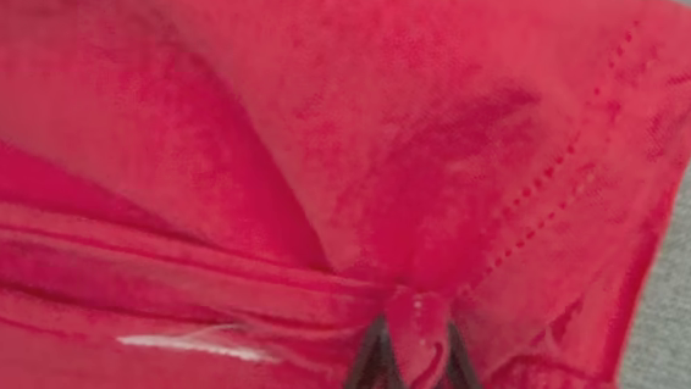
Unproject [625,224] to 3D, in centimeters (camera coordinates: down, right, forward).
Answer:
(0.5, 4.7, 9.8)

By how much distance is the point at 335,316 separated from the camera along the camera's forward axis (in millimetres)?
104

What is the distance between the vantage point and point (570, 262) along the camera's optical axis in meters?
0.10

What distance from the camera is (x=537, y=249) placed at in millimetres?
97

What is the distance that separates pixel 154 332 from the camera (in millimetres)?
115

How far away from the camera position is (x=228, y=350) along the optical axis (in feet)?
0.37

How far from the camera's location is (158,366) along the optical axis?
11.5 cm

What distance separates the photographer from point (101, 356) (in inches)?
4.63

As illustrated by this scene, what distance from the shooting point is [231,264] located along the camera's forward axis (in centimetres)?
10.7

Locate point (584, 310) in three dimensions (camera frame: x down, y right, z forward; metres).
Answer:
(0.020, 0.042, 0.101)

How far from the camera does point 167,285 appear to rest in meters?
0.11

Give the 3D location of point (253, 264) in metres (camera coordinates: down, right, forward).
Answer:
(0.012, -0.016, 0.106)
